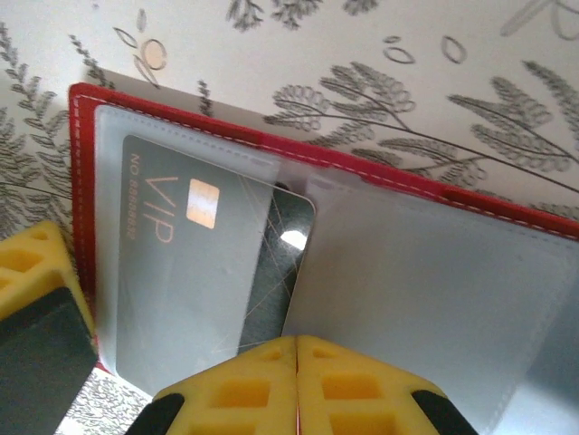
Q1. For my depth test, please say which of point (103, 244) and point (533, 107) is the farther object.
[A] point (103, 244)
[B] point (533, 107)
A1. [A]

Q2. Which is at a greater distance from the camera, point (236, 318) or point (481, 244)?
[A] point (236, 318)
[B] point (481, 244)
A2. [A]

Q3. Which of the two, point (454, 188) or point (45, 110), is further from the camera?
[A] point (454, 188)
[B] point (45, 110)
A3. [B]

Q4. What distance is point (176, 101) from the camera at?
[A] 3.7 in
[B] 1.3 in
[C] 6.1 in
[D] 2.2 in
A4. [A]

Q5. Could you work out the distance between point (236, 318) and point (176, 101)?
[A] 0.5 in
[B] 2.5 in
[C] 0.8 in
[D] 1.4 in
A5. [B]

